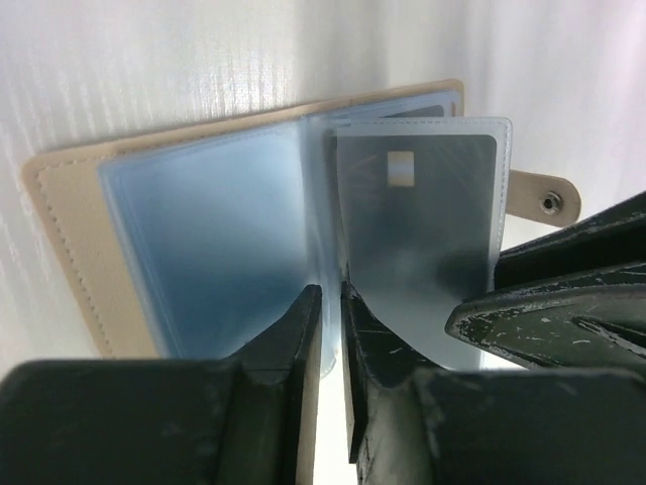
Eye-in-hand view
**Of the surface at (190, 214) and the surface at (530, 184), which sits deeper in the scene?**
surface at (530, 184)

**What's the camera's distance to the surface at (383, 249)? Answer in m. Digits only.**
0.141

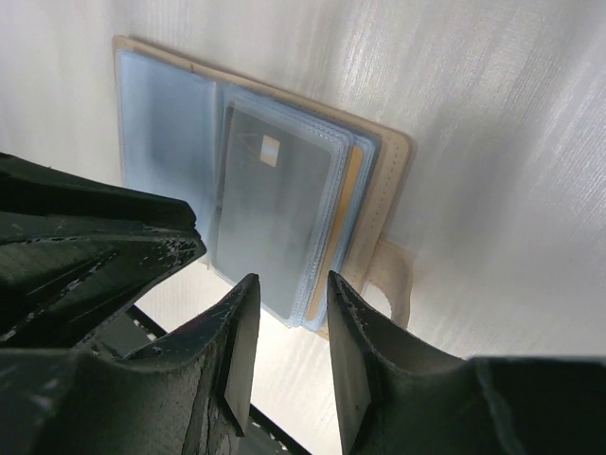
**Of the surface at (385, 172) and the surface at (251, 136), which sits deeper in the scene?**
surface at (251, 136)

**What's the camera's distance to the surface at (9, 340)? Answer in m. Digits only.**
0.133

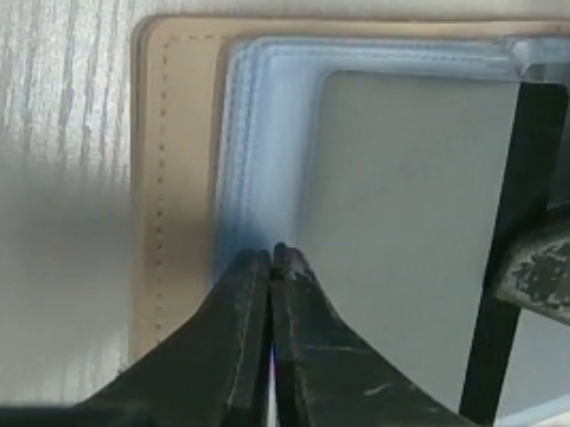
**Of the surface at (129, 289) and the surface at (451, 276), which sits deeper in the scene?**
surface at (451, 276)

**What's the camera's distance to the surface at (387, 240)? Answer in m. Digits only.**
0.168

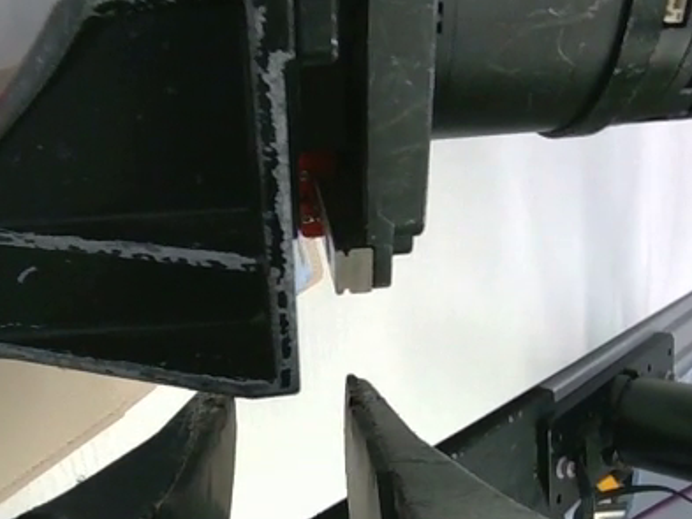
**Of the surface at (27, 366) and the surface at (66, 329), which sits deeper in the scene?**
surface at (27, 366)

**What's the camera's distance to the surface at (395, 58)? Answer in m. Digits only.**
0.100

